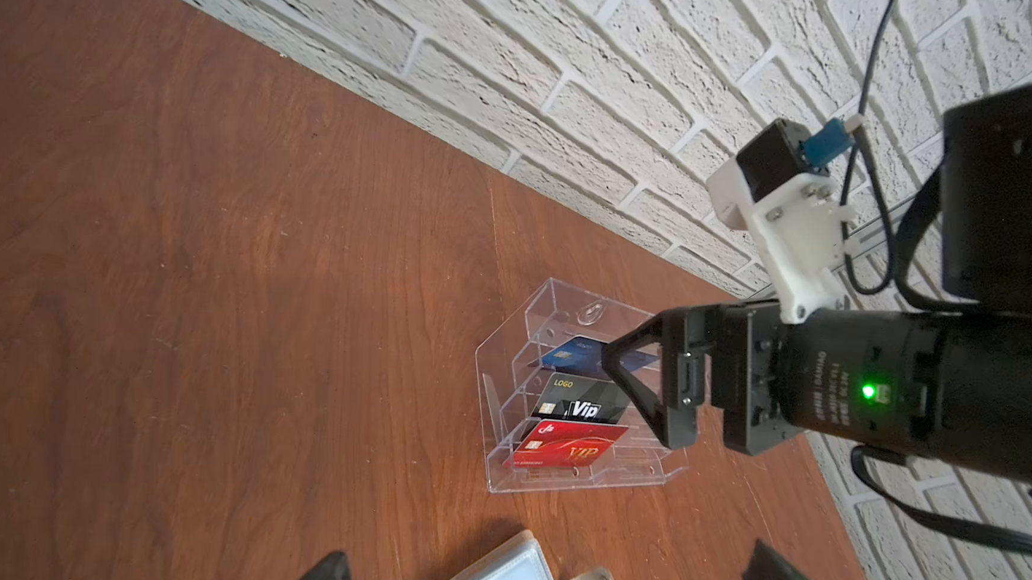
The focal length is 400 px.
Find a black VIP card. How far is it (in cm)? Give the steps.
Location: (575, 396)
Opposite edges: (580, 420), (584, 376)
Apparent size = √((584 − 580)² + (420 − 376)²) = 44 px
Physical size ≈ 3.2 cm
Distance from the camera = focal length × physical size ÷ apparent size = 400 × 3.2 ÷ 44 = 29.1 cm
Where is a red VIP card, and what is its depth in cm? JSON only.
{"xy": [563, 444], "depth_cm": 28.9}
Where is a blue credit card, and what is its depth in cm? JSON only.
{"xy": [575, 357], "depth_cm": 27.2}
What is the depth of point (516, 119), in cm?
43.9
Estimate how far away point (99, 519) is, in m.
0.17
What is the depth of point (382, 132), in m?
0.38
